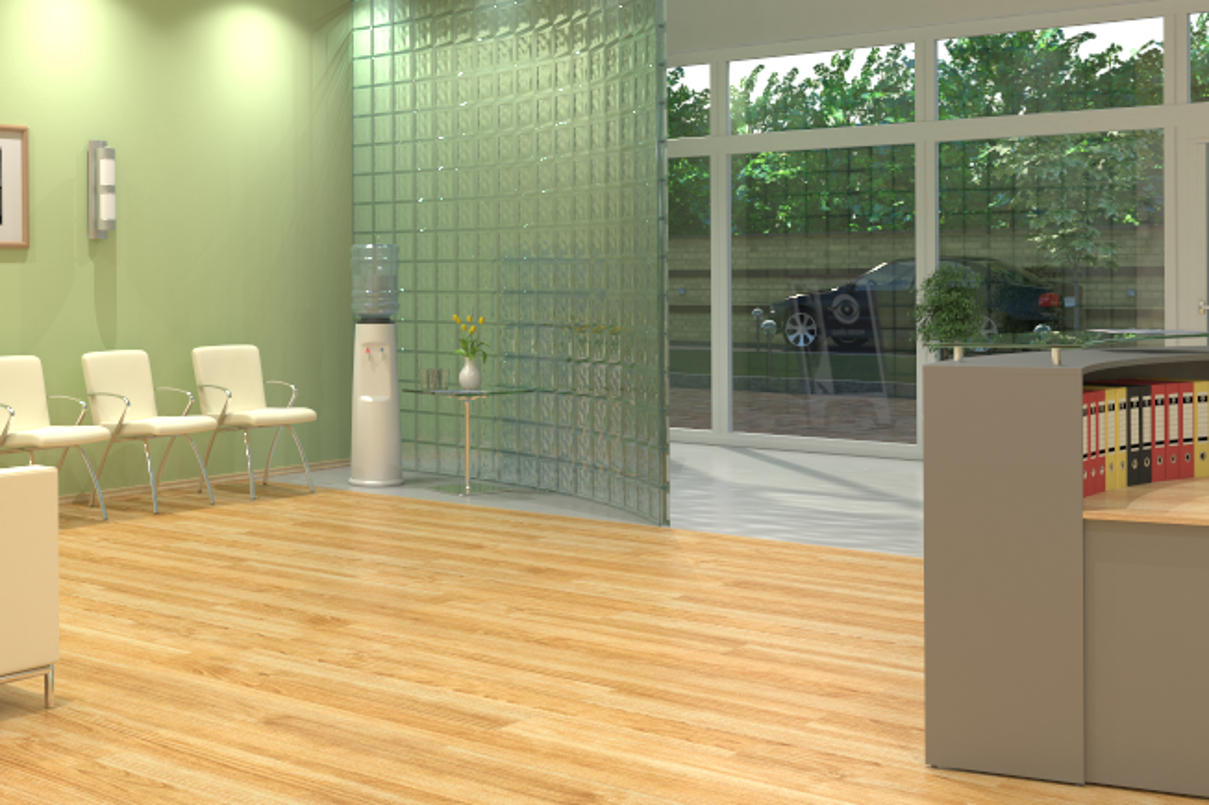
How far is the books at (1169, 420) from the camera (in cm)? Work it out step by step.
Opposite edges: (1160, 383), (1160, 480)
Real size ≈ 29.5 cm
Size in the image = 480 - 383 = 97 px
Focal length ≈ 1640 px
Distance from the camera = focal length * real size / size in the image = 1640 * 29.5 / 97 = 498.8 cm
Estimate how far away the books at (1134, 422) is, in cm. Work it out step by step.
Opposite edges: (1129, 379), (1129, 485)
Real size ≈ 31.5 cm
Size in the image = 485 - 379 = 106 px
Distance from the camera = focal length * real size / size in the image = 1640 * 31.5 / 106 = 487.4 cm
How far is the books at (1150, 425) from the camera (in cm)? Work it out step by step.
Opposite edges: (1149, 379), (1149, 481)
Real size ≈ 30.4 cm
Size in the image = 481 - 379 = 102 px
Distance from the camera = focal length * real size / size in the image = 1640 * 30.4 / 102 = 488.8 cm
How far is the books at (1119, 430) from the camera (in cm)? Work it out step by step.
Opposite edges: (1119, 382), (1119, 488)
Real size ≈ 31.0 cm
Size in the image = 488 - 382 = 106 px
Distance from the camera = focal length * real size / size in the image = 1640 * 31.0 / 106 = 479.6 cm
